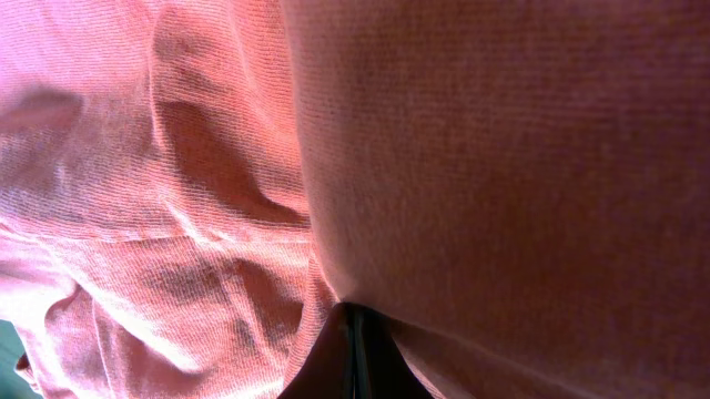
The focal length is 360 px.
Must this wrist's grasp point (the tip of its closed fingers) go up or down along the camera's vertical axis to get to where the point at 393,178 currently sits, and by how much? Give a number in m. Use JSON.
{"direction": "up", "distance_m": 0.039}

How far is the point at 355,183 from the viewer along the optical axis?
0.278ft

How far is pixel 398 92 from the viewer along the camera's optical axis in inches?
2.91

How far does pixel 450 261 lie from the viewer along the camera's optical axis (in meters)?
0.08

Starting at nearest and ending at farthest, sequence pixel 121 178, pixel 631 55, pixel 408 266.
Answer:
pixel 631 55, pixel 408 266, pixel 121 178

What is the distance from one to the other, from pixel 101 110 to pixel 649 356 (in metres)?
0.16

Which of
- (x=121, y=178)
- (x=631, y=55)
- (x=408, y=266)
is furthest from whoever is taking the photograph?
(x=121, y=178)

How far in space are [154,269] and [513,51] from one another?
12.7cm

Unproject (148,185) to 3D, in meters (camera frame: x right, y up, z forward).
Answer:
(-0.063, 0.004, 0.111)

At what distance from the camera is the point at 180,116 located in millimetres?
105

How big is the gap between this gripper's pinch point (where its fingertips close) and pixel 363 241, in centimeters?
2.5

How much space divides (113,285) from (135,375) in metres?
0.05

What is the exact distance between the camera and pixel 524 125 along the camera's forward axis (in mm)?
68

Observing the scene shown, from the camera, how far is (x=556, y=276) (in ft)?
0.24

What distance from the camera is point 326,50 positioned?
7.6 cm

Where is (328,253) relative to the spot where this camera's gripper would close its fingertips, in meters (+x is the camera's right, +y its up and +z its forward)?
(-0.006, 0.020, 0.001)

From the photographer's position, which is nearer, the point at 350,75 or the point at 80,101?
the point at 350,75

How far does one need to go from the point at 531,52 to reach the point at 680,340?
62mm

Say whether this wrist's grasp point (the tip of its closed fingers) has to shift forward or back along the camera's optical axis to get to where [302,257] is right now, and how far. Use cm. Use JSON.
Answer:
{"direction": "forward", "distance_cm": 1.9}

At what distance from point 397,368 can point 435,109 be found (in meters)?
0.05

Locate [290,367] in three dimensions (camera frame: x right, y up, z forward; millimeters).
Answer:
(-21, -58, 123)

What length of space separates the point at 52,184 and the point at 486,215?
14.2 centimetres

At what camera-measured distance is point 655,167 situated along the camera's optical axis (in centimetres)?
6.2

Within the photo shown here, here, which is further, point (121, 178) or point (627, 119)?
point (121, 178)

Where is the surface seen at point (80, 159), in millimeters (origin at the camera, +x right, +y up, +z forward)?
(-92, 13, 120)

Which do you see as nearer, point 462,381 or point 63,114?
point 462,381

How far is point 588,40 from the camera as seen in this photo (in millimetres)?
60
